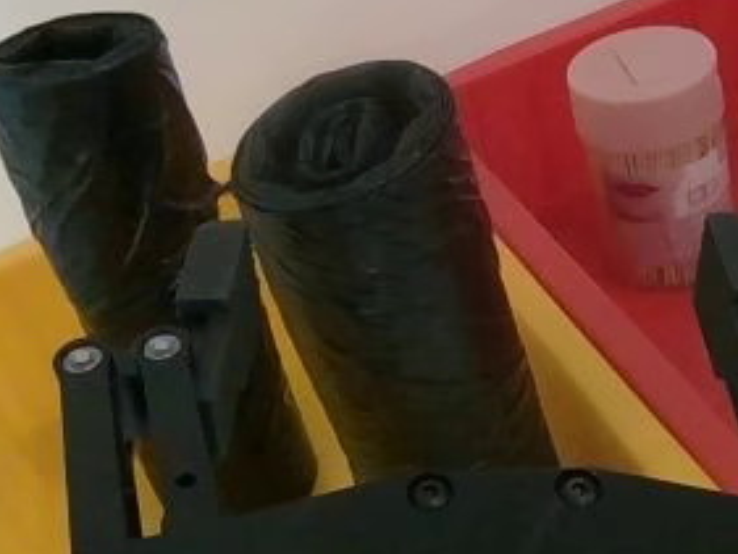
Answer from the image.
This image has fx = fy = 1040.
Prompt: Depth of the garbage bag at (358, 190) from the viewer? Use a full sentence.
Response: The estimated depth of the garbage bag at (358, 190) from the camera is 0.17 metres.

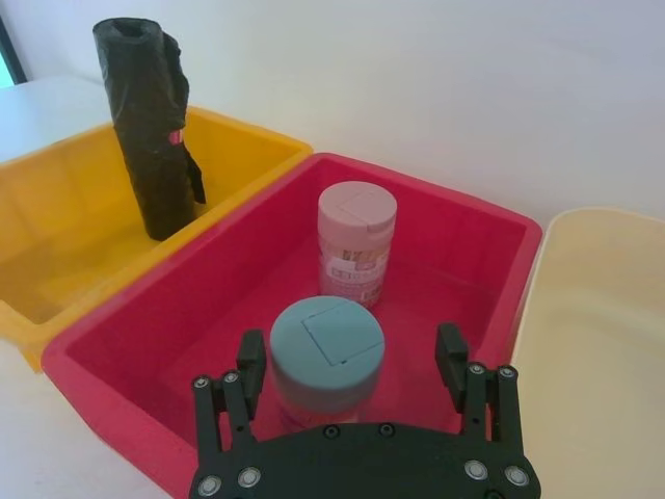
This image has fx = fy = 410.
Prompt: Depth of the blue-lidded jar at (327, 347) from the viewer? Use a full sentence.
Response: The estimated depth of the blue-lidded jar at (327, 347) from the camera is 0.17 metres.

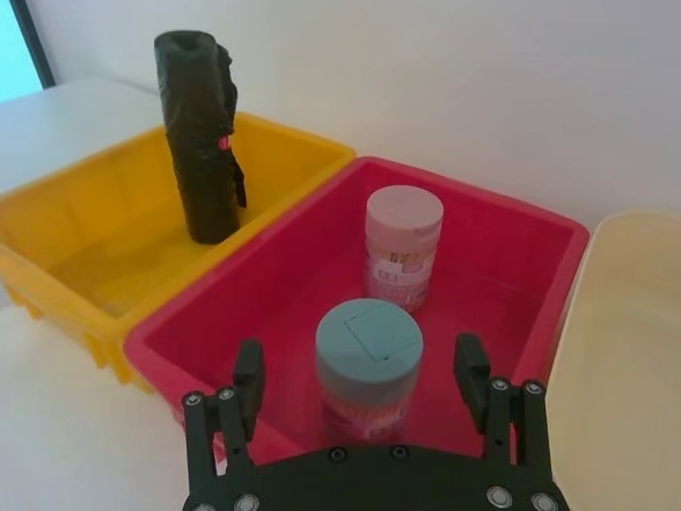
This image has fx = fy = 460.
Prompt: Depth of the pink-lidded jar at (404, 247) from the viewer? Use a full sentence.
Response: The estimated depth of the pink-lidded jar at (404, 247) from the camera is 0.29 metres.

